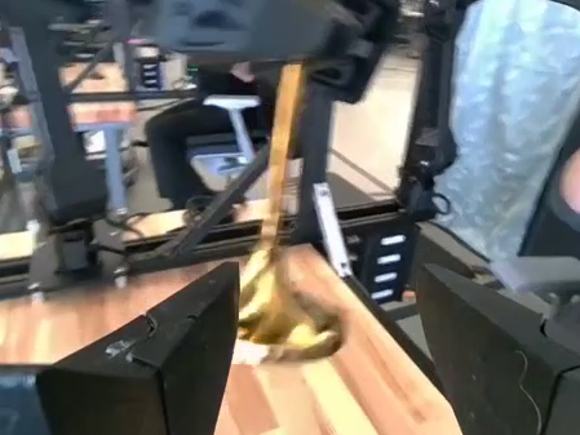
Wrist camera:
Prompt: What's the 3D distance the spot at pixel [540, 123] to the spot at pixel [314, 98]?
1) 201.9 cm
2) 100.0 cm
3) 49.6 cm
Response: 1

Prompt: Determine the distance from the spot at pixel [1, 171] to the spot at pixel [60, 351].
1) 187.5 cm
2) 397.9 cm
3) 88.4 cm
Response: 1

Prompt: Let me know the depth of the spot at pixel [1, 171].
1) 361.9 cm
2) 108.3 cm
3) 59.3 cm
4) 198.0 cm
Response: 4

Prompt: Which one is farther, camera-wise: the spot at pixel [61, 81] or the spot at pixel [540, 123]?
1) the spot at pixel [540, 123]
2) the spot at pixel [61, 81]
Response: 1

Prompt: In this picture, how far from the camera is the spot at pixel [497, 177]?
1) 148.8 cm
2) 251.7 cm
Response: 2

